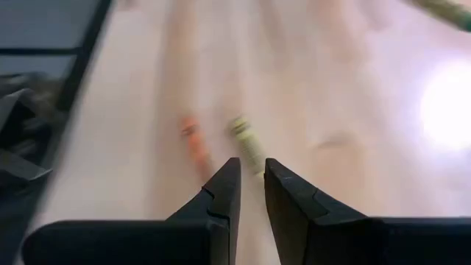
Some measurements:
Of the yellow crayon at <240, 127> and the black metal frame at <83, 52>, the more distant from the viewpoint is the black metal frame.
